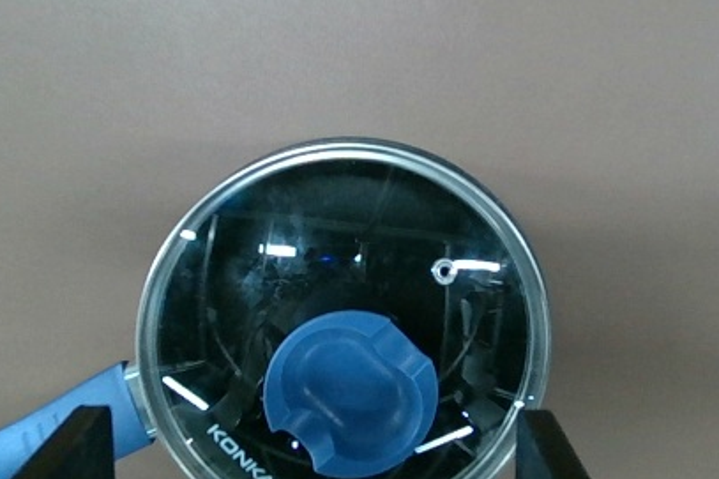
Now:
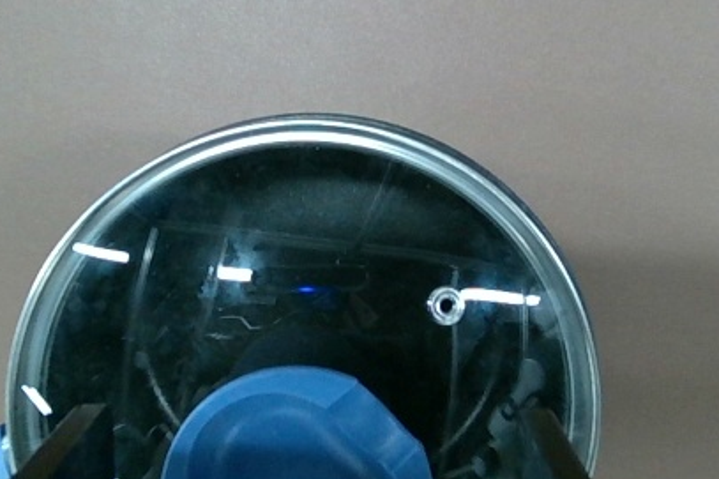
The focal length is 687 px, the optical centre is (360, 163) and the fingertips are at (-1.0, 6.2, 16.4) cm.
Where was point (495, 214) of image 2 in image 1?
[479, 208]
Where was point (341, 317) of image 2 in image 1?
[372, 279]
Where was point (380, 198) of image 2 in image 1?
[396, 195]
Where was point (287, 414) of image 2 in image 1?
[343, 342]
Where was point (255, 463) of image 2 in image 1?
[322, 374]
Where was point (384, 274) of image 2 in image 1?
[401, 250]
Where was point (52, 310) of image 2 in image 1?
[165, 277]
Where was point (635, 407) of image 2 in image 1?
[581, 352]
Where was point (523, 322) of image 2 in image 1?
[498, 283]
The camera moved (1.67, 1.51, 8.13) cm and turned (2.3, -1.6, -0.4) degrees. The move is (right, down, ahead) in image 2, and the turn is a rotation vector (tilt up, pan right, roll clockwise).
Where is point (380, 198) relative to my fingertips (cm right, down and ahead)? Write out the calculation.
Same point in image 1: (396, 195)
Lens distortion: small
Corrected for the turn = (396, 195) rotated by (-2.3, 1.6, 0.4) degrees = (415, 223)
Disparity in x = 415 - 380 = 35 px
Pixels from centre = 415 - 360 = 55 px
Depth = (focal length · move right - pixels from centre · move ahead) / disparity = (687 · 1.67 - 55 · 8.13) / 35 = (1147.29 - 447.15) / 35 = 700.14 / 35 = 20.0 cm
Right of the camera = (x - centre x) · depth / focal length = (380 - 360) · 20.0 / 687 = 0.6 cm
Down from the camera = (y - centre y) · depth / focal length = (198 - 163) · 20.0 / 687 = 1.0 cm
From the fingertips = (right, down, depth) - fingertips = (0.6, 1.0, 20.0) - (-1.0, 6.2, 16.4) = (1.6, -5.2, 3.6) cm
Between the fingers? no
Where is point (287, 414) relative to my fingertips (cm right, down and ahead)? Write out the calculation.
Same point in image 1: (343, 342)
Lens distortion: small
Corrected for the turn = (343, 342) rotated by (-2.3, 1.6, 0.4) degrees = (361, 372)
Disparity in x = 361 - 287 = 74 px
Pixels from centre = 361 - 360 = 1 px
Depth = (focal length · move right - pixels from centre · move ahead) / disparity = (687 · 1.67 - 1 · 8.13) / 74 = (1147.29 - 8.13) / 74 = 1139.16 / 74 = 15.4 cm
Right of the camera = (x - centre x) · depth / focal length = (287 - 360) · 15.4 / 687 = -1.6 cm
Down from the camera = (y - centre y) · depth / focal length = (414 - 163) · 15.4 / 687 = 5.6 cm
From the fingertips = (right, down, depth) - fingertips = (-1.6, 5.6, 15.4) - (-1.0, 6.2, 16.4) = (-0.6, -0.6, -1.0) cm
Between the fingers? yes
